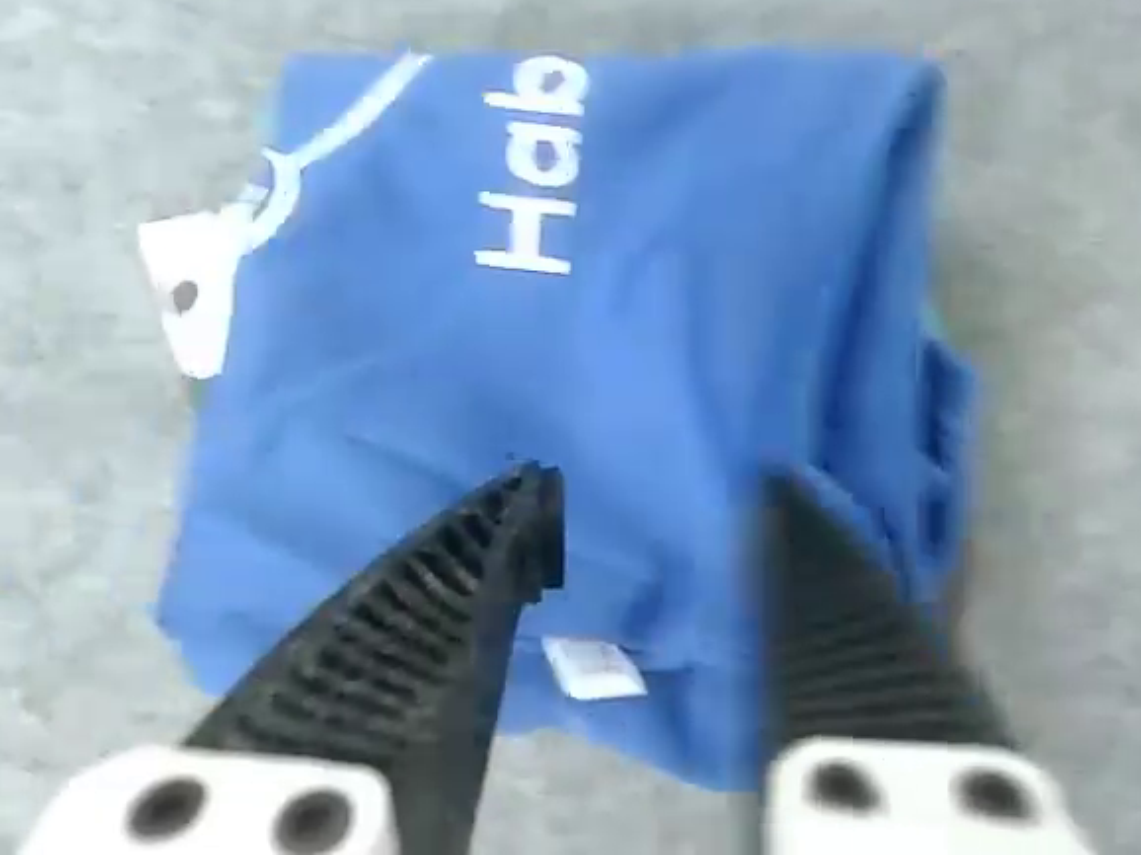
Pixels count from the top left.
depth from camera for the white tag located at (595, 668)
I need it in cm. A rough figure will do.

I'd estimate 19 cm.

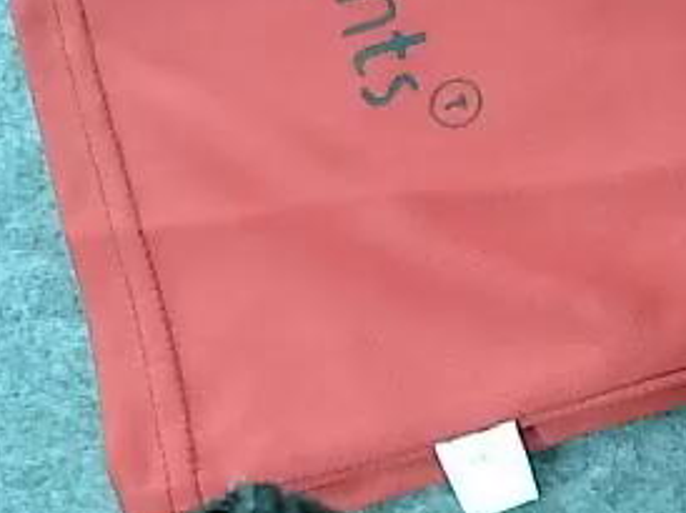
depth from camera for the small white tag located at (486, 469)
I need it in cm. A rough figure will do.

I'd estimate 23 cm.

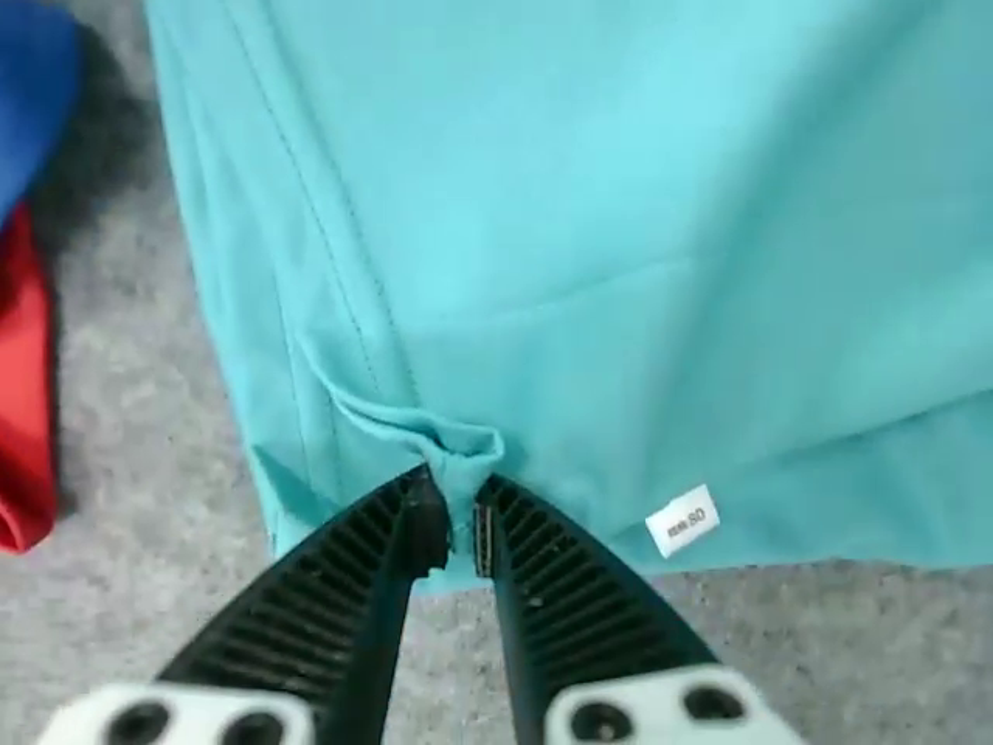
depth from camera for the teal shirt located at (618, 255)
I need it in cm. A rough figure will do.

I'd estimate 13 cm.

